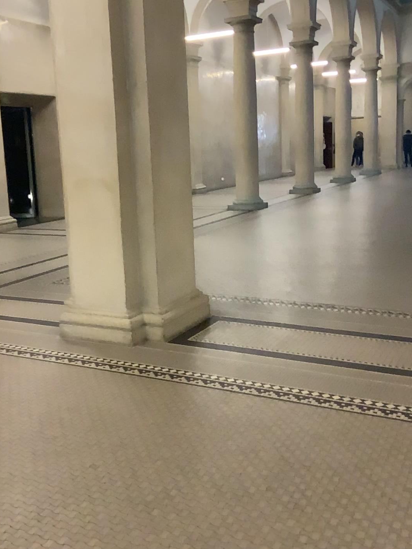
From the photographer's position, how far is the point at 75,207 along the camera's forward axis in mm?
4930

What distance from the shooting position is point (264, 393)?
12.6 feet

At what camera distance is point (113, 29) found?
4.61m

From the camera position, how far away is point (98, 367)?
14.3ft

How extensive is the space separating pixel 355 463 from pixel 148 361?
5.94ft

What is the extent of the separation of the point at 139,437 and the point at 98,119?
8.25ft

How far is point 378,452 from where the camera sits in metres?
3.08

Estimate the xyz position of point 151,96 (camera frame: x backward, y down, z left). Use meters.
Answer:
(-4.78, -1.40, 0.43)

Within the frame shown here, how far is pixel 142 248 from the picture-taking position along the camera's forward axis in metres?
4.88

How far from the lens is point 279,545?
2444 millimetres

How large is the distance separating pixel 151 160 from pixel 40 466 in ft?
8.58

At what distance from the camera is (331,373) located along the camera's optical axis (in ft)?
13.4

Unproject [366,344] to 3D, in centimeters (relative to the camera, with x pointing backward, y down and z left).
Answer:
(-454, 50, -116)

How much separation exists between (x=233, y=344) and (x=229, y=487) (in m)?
1.92

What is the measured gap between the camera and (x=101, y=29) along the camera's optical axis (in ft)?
15.1

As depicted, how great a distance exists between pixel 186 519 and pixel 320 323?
2580 millimetres

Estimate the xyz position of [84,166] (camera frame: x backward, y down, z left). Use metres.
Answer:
(-4.81, -0.85, 0.96)
